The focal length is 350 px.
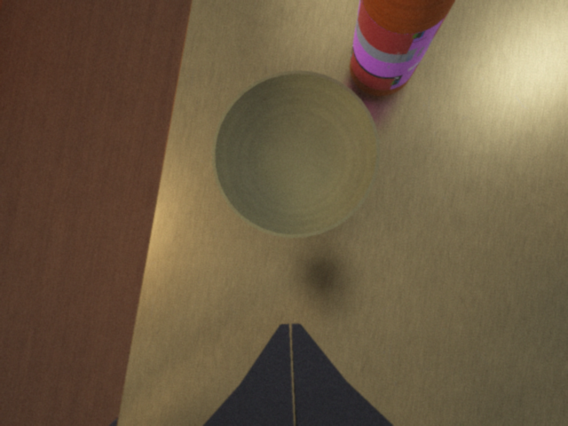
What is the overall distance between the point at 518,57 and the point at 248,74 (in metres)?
0.254

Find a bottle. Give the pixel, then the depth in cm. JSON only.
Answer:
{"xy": [393, 41], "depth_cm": 24.1}

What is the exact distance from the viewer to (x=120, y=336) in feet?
3.941

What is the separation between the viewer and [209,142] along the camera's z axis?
0.356m

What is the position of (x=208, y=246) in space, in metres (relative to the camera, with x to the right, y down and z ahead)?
(-0.076, 0.033, 0.352)

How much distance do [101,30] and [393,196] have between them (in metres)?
1.351

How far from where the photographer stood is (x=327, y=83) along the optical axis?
315 millimetres

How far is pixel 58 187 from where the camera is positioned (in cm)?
125.0

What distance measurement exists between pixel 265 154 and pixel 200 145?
0.069 meters

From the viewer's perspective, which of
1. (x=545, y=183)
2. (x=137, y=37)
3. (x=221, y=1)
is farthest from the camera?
(x=137, y=37)

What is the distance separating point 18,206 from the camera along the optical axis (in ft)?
4.150

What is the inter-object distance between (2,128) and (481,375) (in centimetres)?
161.2

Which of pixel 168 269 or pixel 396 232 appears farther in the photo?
pixel 168 269

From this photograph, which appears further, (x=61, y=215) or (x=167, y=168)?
(x=61, y=215)

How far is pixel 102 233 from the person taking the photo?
1.224m

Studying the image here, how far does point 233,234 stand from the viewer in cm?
34.9

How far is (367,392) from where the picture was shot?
0.328 m

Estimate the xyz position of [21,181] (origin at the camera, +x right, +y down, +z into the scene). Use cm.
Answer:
(-94.3, -11.3, 126.7)
